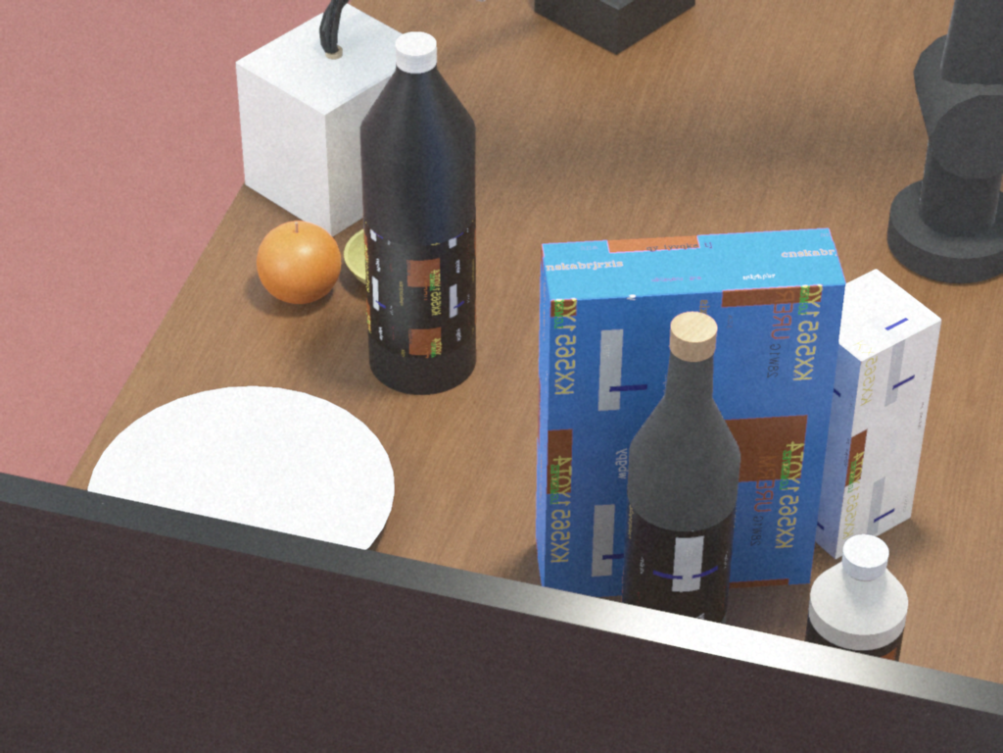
- I'm trying to tell which is farther from the camera, the box at pixel 625,380 or the surface at 207,616.
[A] the surface at 207,616
[B] the box at pixel 625,380
- B
- Estimate the camera's range to the bottle at pixel 683,488.
[A] 88cm
[B] 172cm
[C] 336cm
[D] 656cm
- B
- From where this photo was taken, how far away is the surface at 107,187?
[A] 326cm
[B] 726cm
[C] 487cm
[D] 1082cm
- A
- Tell me how far into the scene the surface at 449,101 sits, measured from the camera.
[A] 107cm
[B] 191cm
- B
- Compute the depth of the surface at 730,89 in camera coordinates.
[A] 238cm
[B] 335cm
- A
- Judge whether the surface at 240,154 lies more than 200cm away from the camera.
[A] No
[B] Yes
- B
